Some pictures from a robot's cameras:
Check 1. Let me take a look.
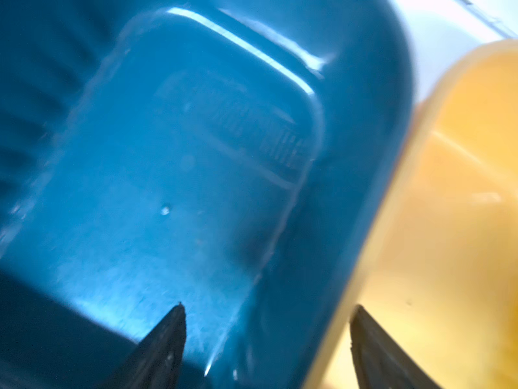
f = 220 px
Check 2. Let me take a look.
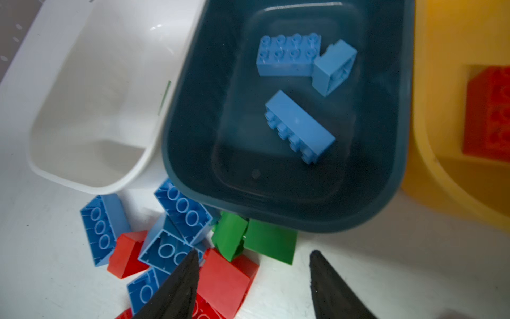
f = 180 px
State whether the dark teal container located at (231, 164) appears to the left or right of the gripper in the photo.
left
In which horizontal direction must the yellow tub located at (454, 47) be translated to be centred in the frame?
left
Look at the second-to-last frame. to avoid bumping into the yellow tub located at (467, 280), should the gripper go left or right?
left
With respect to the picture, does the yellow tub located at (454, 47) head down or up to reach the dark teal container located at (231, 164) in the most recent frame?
down
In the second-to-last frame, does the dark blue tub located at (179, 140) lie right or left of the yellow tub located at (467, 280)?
left
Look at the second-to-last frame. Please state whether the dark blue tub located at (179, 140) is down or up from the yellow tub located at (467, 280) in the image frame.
up
